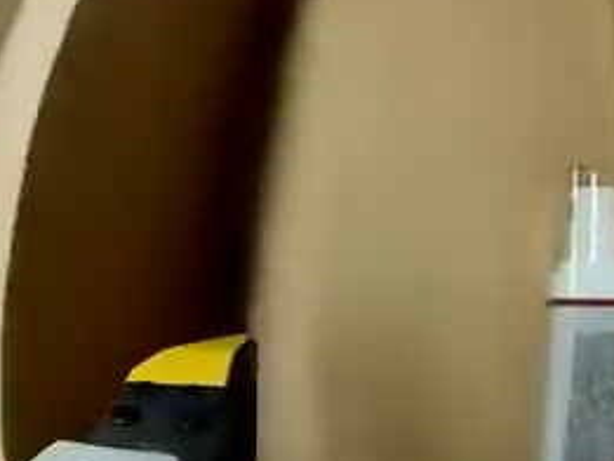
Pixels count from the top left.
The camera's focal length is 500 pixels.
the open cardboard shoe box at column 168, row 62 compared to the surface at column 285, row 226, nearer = open cardboard shoe box at column 168, row 62
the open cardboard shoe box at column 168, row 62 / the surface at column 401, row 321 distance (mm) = 107
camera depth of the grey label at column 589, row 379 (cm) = 11.5
